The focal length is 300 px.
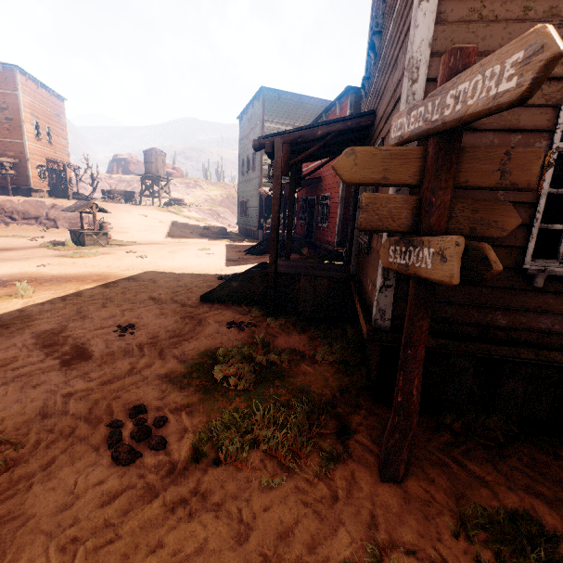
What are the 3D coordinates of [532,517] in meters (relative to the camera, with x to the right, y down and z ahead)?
(1.97, 1.84, 2.32)

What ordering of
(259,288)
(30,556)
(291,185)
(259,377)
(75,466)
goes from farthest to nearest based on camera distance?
(291,185), (259,288), (259,377), (75,466), (30,556)

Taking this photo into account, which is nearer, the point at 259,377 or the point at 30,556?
the point at 30,556

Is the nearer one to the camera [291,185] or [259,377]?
[259,377]

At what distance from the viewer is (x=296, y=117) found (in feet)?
75.1

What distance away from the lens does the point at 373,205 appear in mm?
2152

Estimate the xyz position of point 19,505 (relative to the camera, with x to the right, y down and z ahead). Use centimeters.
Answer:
(-201, 172, 229)

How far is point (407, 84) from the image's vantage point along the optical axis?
283 centimetres

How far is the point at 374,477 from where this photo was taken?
2.58 meters

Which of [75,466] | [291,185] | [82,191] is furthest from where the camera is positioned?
[82,191]

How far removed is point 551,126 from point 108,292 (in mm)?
8801

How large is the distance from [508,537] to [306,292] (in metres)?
4.80

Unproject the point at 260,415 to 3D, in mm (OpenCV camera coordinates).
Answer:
(-221, 1394, 3079)

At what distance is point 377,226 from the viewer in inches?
86.0

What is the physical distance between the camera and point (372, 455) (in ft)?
9.22

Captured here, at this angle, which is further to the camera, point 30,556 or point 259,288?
point 259,288

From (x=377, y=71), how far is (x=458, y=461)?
6.37 m

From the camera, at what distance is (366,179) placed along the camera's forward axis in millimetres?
2234

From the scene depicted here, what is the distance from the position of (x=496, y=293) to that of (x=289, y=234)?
19.2ft

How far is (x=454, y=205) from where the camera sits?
2153mm

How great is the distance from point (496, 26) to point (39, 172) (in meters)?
38.3

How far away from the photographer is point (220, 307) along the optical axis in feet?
23.2

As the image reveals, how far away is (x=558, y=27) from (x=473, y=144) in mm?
1066
